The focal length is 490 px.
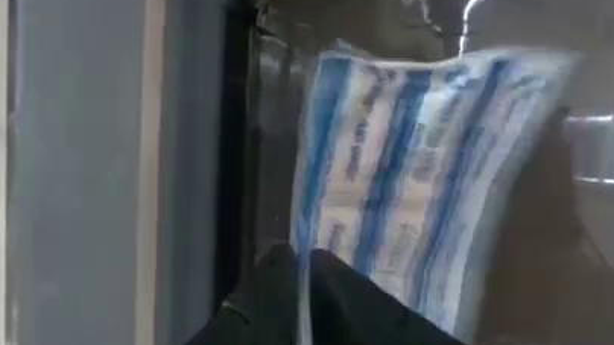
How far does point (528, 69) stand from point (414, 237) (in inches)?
2.00

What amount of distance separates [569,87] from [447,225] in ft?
0.149

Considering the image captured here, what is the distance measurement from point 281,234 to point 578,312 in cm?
8.2

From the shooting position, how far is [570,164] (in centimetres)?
13.0

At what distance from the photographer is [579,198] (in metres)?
0.130

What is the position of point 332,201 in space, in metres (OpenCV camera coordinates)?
(0.007, 0.008, 0.141)

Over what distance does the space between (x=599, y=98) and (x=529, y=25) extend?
0.082 ft

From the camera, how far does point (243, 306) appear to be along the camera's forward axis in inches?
2.96

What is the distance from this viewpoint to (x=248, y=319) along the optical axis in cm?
7.1

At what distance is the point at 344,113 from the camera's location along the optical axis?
0.455 ft

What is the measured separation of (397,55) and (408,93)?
0.017 meters

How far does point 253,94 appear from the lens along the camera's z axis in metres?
0.160

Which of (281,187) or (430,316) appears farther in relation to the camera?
(281,187)

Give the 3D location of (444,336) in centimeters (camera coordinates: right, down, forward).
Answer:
(1.9, 2.3, 6.9)

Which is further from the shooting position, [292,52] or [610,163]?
[292,52]

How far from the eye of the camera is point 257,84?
15.9cm

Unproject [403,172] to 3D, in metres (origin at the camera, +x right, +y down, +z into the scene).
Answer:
(0.025, 0.000, 0.135)

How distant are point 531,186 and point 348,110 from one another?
0.051 metres

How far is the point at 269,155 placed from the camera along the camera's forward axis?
15.8 centimetres

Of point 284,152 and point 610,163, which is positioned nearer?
point 610,163

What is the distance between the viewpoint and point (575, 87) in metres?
0.130
